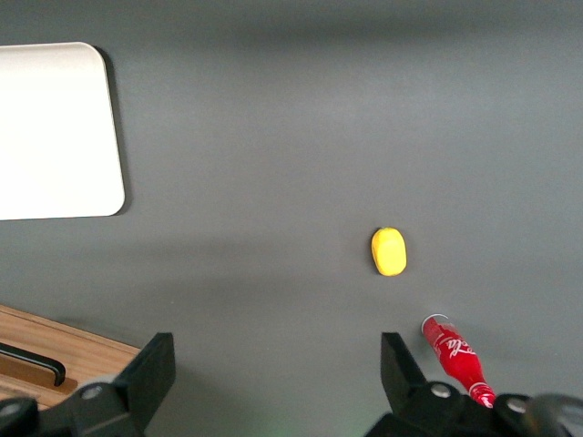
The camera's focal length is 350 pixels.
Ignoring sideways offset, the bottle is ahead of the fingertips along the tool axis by 320mm.
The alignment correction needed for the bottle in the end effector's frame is 240mm to the right and 188mm down.
